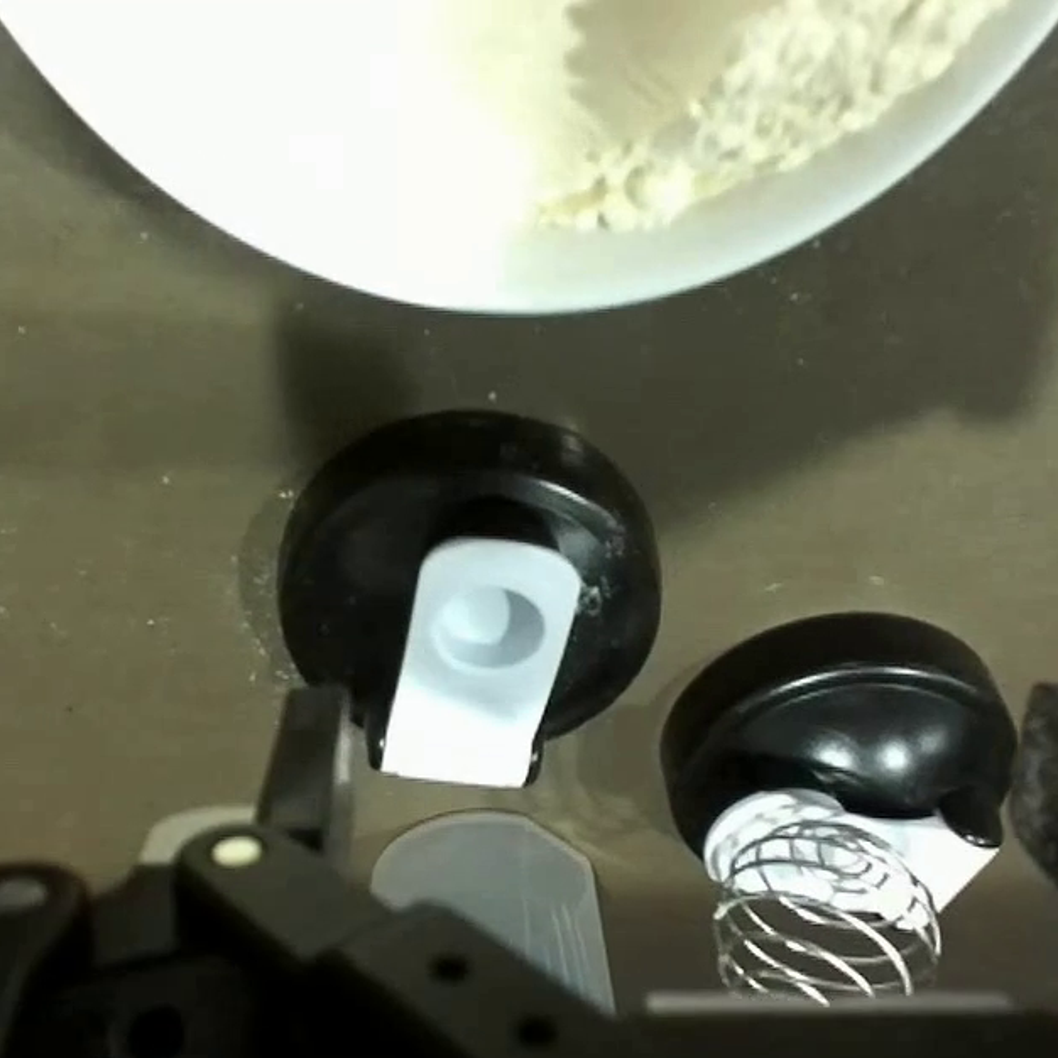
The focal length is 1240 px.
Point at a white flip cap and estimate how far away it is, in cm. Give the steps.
Position in the image: (492, 585)
Opposite edges: (406, 647), (555, 679)
Span in the image = √((555 − 406)² + (679 − 647)²) = 152 px
Physical span ≈ 3.4 cm
Distance = focal length × physical span / span in the image = 1240 × 3.4 / 152 = 27.7 cm
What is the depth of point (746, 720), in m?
0.33
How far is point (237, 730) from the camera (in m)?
0.36
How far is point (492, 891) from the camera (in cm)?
36.2
